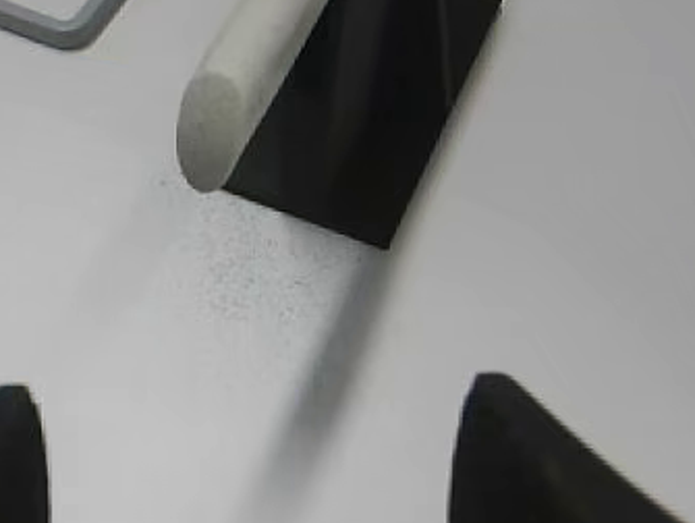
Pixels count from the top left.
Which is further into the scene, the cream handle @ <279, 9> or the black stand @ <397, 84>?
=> The black stand
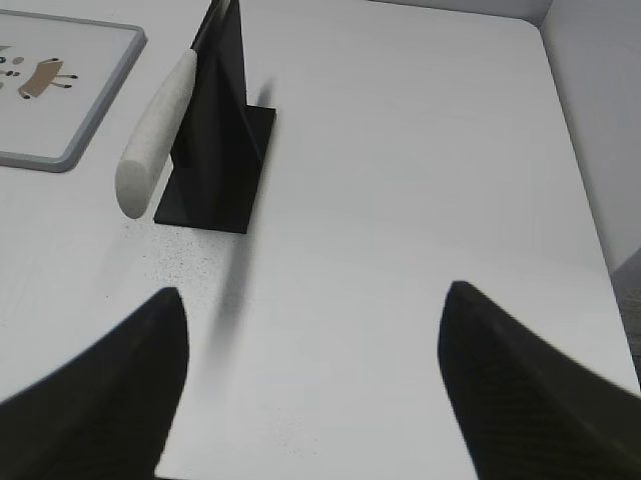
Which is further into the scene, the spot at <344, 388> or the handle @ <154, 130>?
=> The spot at <344, 388>
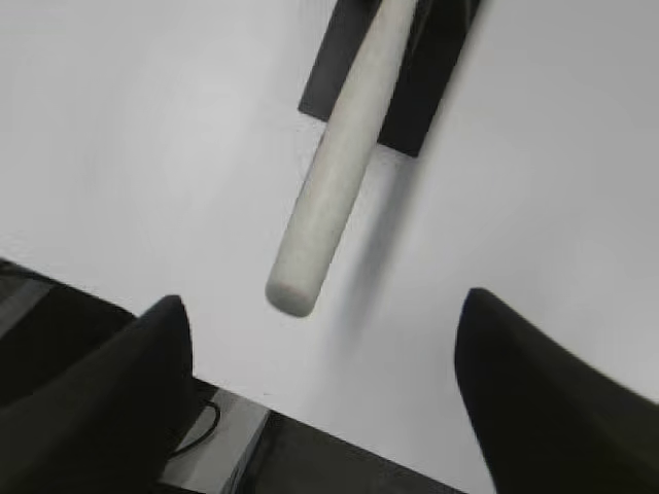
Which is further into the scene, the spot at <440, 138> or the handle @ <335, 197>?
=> The spot at <440, 138>
